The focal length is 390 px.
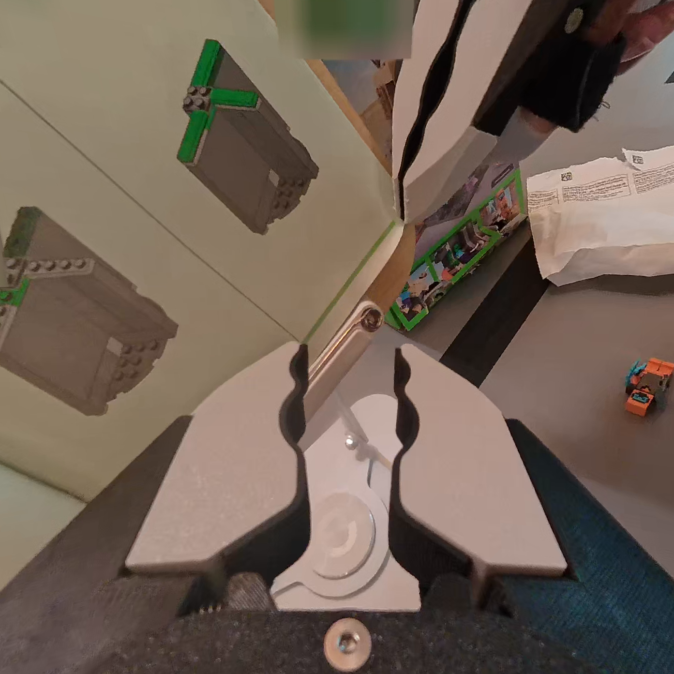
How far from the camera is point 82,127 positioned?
0.148 meters

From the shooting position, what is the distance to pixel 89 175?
14.8 centimetres

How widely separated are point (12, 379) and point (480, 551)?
15.3 centimetres

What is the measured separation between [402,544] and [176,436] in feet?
0.174

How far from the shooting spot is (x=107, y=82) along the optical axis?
0.151 meters

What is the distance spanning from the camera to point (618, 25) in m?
0.140

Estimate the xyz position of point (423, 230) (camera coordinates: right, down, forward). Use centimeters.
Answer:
(8.2, -9.5, 36.6)

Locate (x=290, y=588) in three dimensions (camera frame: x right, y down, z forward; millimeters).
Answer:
(-35, 195, 283)

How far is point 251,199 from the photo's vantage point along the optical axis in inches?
6.84

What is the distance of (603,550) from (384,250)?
16.1 centimetres

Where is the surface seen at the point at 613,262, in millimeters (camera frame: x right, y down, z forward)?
(229, -59, 318)

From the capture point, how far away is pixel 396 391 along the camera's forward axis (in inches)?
4.67

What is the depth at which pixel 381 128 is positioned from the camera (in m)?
0.306

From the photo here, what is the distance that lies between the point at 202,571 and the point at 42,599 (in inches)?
0.86

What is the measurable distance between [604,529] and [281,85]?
195mm

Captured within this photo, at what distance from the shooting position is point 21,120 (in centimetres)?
14.0

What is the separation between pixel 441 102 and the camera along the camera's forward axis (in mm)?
162

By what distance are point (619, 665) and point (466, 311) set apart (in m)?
0.362
